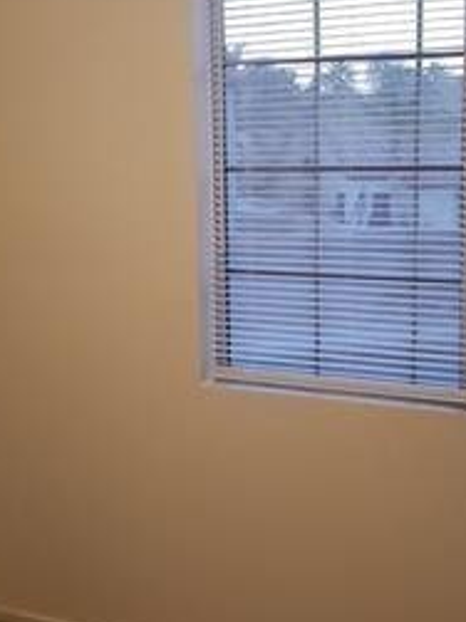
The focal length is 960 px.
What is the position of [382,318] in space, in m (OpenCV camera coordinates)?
(0.39, 0.02, 2.45)

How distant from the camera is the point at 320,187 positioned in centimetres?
247

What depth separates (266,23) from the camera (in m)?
2.50

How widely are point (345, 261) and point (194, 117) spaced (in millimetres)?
558

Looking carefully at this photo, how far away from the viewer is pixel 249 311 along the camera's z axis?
8.65ft

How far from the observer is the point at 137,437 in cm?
277

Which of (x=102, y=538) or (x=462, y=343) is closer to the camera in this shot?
(x=462, y=343)

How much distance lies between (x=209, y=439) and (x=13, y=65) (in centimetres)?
122

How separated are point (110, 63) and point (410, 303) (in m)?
1.05

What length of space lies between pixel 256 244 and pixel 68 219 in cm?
57

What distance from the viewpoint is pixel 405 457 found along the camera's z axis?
2.40m

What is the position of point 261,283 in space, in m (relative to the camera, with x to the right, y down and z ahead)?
(0.08, -0.08, 2.61)

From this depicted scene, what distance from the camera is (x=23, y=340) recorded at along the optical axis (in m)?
2.92

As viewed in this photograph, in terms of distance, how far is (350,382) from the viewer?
2.49 metres

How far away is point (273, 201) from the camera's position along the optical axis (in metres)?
2.55

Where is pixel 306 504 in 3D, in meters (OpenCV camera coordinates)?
(0.20, 0.51, 2.55)

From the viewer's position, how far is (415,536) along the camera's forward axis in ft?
7.93

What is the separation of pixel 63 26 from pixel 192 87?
45 centimetres

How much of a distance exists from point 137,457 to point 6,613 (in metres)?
0.76
